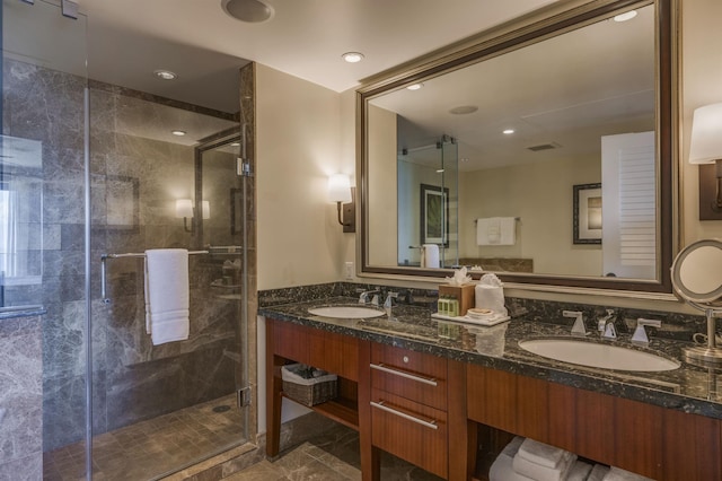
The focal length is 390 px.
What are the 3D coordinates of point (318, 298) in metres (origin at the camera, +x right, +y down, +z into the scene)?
(-0.28, 0.39, 2.62)

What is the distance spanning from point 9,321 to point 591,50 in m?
2.74

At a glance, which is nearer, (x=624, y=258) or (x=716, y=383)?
(x=716, y=383)

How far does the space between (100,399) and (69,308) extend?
2.24ft

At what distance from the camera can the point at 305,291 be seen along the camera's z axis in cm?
254

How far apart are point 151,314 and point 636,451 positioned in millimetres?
2255

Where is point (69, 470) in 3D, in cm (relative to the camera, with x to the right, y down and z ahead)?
(-148, 117, 199)

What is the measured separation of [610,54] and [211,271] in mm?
2547

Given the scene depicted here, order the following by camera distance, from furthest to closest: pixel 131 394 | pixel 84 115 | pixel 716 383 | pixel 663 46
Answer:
pixel 131 394, pixel 84 115, pixel 663 46, pixel 716 383

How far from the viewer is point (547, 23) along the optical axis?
179 cm

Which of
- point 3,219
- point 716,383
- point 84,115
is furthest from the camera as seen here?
point 84,115

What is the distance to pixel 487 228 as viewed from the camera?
80.2 inches

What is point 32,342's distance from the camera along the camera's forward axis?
171cm

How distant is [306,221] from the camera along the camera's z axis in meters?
2.56

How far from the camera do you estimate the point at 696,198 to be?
144cm

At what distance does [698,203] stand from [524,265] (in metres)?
0.69

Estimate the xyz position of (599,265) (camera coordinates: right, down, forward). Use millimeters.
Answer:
(1017, 108, 1671)

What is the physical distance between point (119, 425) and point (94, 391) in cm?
28

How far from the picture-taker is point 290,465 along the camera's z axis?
2205 mm

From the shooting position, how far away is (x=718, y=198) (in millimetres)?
1373

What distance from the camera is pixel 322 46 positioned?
211 centimetres

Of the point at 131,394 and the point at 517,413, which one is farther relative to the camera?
the point at 131,394

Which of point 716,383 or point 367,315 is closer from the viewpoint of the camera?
point 716,383
